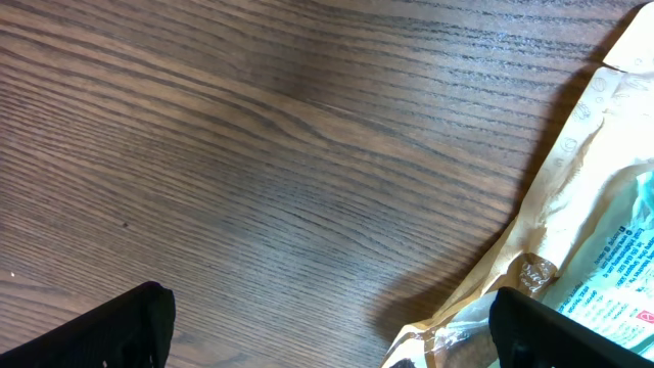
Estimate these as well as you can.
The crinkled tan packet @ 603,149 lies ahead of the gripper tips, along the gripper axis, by 59 mm.
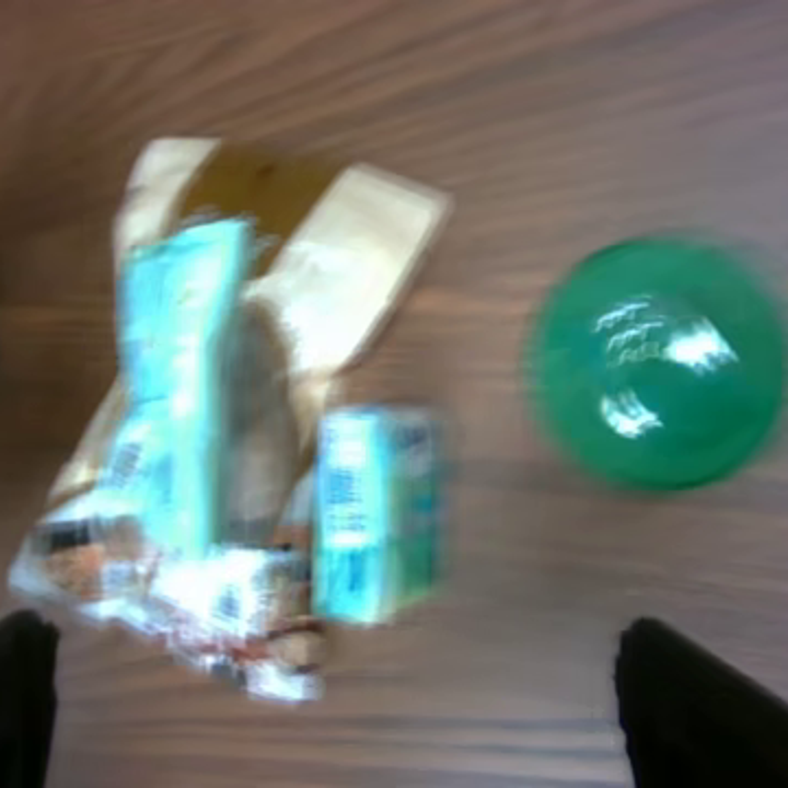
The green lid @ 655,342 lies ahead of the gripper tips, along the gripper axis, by 93 mm.
